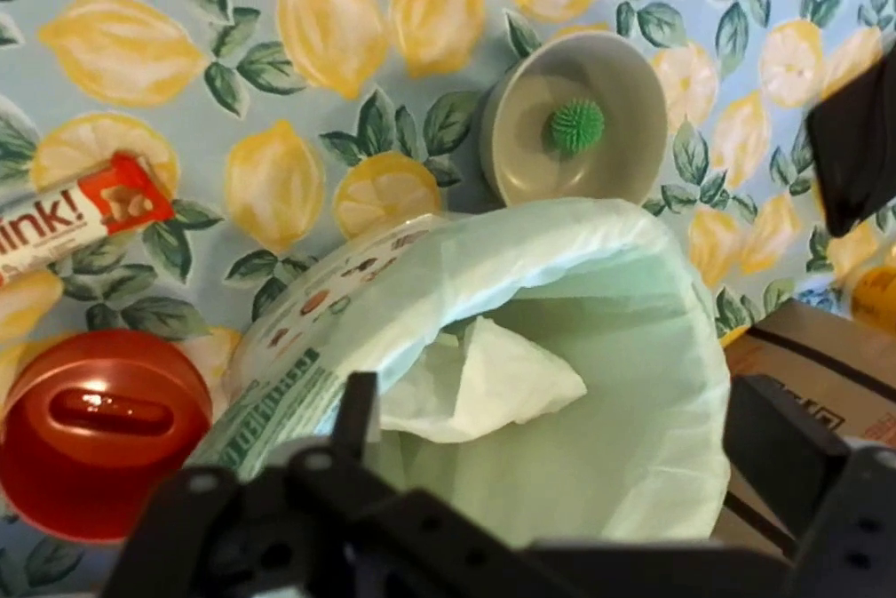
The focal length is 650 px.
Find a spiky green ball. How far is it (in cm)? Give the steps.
Location: (577, 126)
Edges: (548, 142), (601, 112)
Size in pixels = √((601 − 548)² + (142 − 112)²) = 61 px
Actual size ≈ 4.4 cm
Distance = focal length × actual size ÷ size in pixels = 650 × 4.4 ÷ 61 = 46.9 cm
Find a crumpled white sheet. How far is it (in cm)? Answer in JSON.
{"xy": [503, 386], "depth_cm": 36.2}
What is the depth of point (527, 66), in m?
0.421
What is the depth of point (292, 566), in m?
0.116
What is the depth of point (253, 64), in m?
0.416
